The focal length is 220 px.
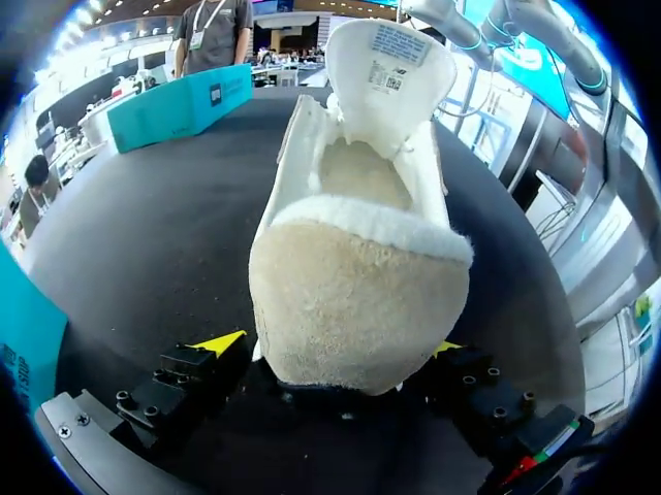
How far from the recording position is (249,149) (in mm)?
301

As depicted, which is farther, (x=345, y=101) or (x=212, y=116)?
(x=212, y=116)

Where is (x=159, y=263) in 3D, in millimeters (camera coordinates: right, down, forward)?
(-156, 10, 158)

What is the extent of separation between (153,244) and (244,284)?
0.119 meters

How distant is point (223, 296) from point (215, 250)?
4.8 cm

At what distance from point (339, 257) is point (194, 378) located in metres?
0.062

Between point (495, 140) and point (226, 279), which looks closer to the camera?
point (226, 279)

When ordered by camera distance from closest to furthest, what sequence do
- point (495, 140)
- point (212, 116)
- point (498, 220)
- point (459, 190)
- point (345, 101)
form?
point (345, 101), point (498, 220), point (459, 190), point (212, 116), point (495, 140)

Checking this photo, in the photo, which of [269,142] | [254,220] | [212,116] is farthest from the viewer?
[212,116]

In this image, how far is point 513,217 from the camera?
0.856 ft

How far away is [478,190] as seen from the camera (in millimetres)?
292

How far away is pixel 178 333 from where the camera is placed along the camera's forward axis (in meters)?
0.124

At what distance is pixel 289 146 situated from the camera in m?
0.098

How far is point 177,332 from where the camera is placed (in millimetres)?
124

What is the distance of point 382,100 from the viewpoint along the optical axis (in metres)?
0.128

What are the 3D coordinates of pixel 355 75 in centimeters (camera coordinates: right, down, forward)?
(1.9, -12.0, 11.2)

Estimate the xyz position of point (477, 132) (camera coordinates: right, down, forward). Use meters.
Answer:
(2.113, -1.702, 2.213)

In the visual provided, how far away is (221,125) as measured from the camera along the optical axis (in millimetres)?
383

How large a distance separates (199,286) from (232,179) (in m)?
0.150

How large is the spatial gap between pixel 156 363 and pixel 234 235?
0.431 feet

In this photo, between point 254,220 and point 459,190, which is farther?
point 459,190

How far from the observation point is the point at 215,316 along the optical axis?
5.42 inches

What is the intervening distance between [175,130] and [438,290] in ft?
1.742
